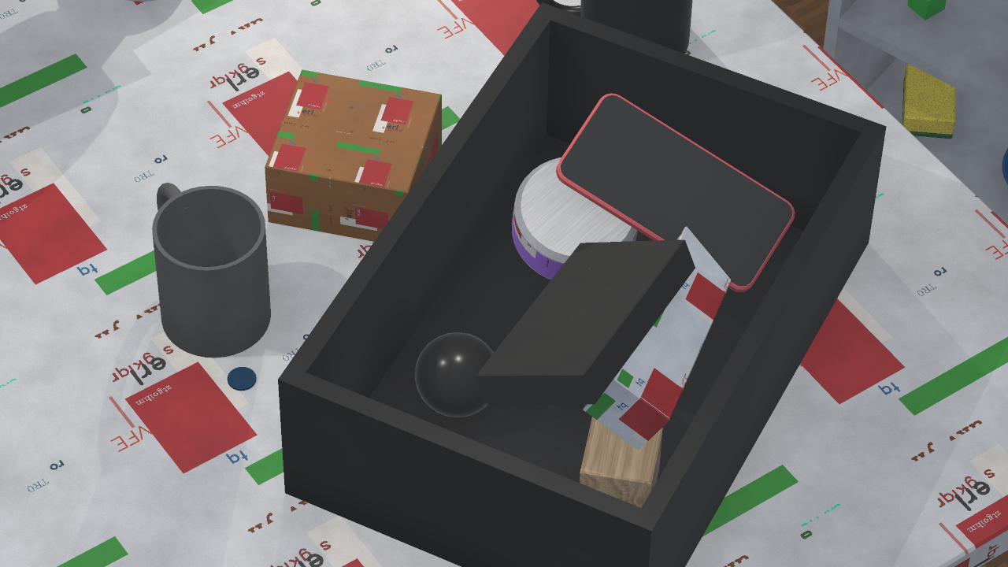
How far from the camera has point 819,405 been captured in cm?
218.5

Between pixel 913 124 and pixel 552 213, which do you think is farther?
pixel 913 124

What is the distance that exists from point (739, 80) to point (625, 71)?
85 millimetres

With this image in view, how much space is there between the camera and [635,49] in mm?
2234

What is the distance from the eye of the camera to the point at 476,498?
203.1cm

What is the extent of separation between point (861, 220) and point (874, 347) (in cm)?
8.8

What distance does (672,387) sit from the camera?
2.055 metres

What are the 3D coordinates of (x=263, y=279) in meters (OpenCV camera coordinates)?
(-0.162, -0.002, 2.181)

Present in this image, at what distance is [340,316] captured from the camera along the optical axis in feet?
6.806

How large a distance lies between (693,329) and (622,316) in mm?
75

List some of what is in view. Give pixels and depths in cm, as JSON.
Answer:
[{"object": "phone", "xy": [674, 188], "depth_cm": 216.2}]

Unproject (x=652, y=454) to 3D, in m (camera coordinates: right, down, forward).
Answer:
(0.096, 0.111, 2.094)

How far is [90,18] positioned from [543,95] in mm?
362

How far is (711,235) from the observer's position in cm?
215.5

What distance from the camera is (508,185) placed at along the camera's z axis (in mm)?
2299

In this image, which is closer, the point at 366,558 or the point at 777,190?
the point at 366,558

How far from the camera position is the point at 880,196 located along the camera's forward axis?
2.310 metres

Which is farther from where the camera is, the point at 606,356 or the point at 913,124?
the point at 913,124
